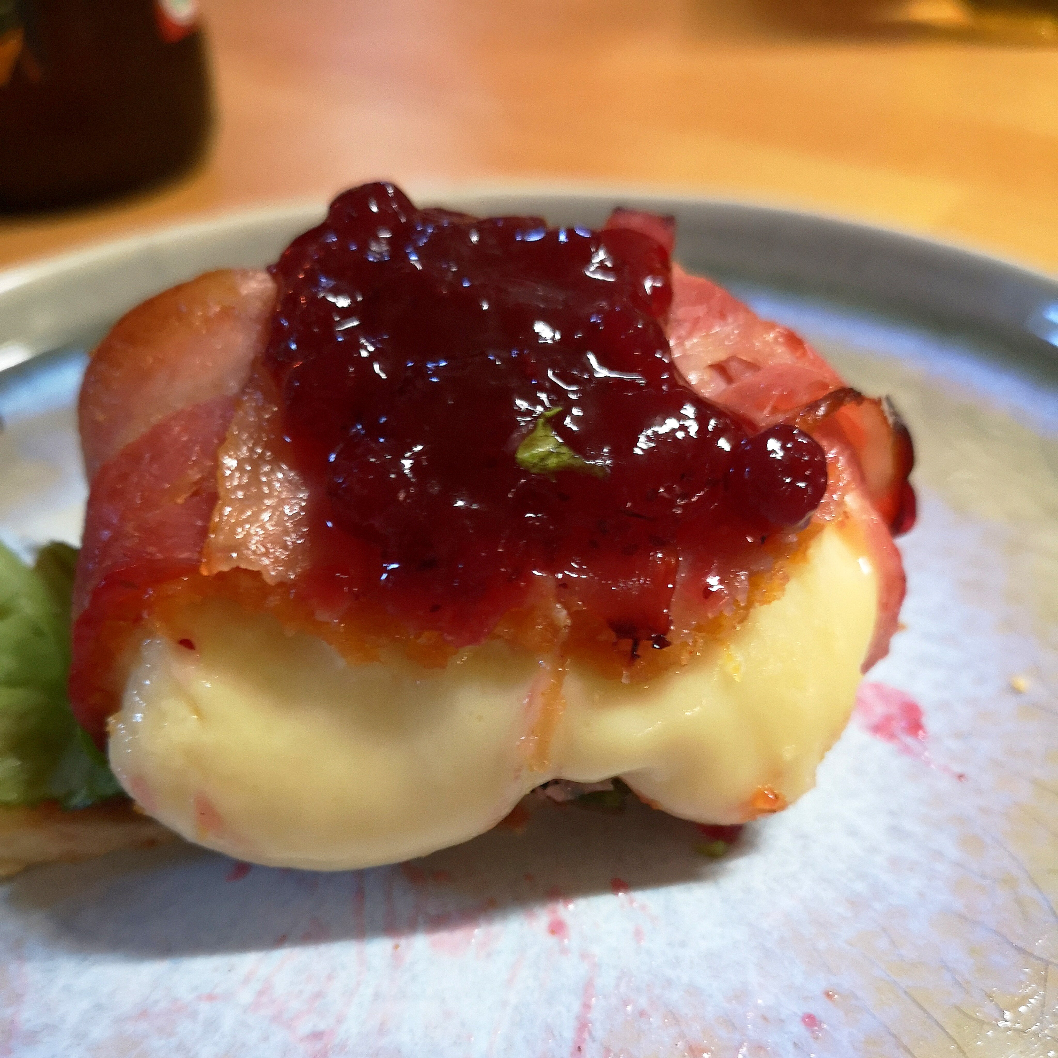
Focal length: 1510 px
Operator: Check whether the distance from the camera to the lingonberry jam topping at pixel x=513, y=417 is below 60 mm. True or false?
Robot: false
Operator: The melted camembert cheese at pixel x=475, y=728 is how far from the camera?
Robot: 141 mm
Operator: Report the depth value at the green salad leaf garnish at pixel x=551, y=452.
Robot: 138 mm
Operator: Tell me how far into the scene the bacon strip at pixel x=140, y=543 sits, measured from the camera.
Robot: 142 mm
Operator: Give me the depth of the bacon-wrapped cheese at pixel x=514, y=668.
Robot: 141 mm
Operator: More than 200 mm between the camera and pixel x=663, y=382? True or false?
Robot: false
